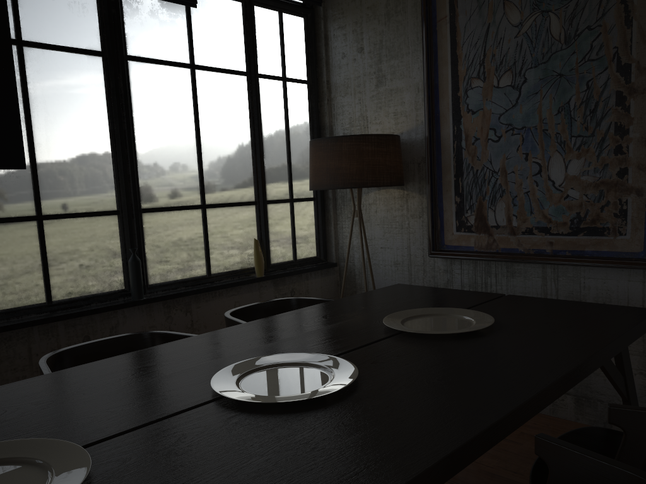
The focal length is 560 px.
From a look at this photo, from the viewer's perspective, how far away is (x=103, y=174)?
12.2ft

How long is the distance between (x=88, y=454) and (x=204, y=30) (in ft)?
11.7

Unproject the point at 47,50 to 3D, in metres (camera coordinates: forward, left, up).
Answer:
(3.42, 1.68, 1.28)

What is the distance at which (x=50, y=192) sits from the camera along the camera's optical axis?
3475 mm

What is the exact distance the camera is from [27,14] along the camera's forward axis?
3331 mm

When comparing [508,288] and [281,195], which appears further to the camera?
[281,195]

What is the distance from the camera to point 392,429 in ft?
5.13

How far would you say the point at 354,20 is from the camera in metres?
4.75

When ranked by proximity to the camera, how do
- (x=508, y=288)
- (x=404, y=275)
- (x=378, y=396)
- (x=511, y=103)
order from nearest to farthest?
(x=378, y=396)
(x=511, y=103)
(x=508, y=288)
(x=404, y=275)

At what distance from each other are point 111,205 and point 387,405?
2.72 metres

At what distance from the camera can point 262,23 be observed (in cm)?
459

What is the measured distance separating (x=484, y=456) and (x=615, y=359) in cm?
111

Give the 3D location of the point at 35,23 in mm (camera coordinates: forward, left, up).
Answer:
(3364, 1733, 1424)

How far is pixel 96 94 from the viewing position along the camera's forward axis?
3.65 m

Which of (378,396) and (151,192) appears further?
(151,192)

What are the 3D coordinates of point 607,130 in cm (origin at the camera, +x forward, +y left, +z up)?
(342, -174, 80)

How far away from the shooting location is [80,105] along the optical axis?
3577mm

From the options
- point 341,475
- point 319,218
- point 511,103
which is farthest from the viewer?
point 319,218

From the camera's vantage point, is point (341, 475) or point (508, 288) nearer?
point (341, 475)

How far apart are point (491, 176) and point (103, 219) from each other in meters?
2.70

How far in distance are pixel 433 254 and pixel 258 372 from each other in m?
2.53

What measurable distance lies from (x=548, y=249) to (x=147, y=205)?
2783mm

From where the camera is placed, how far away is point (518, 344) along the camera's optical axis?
2.31 m
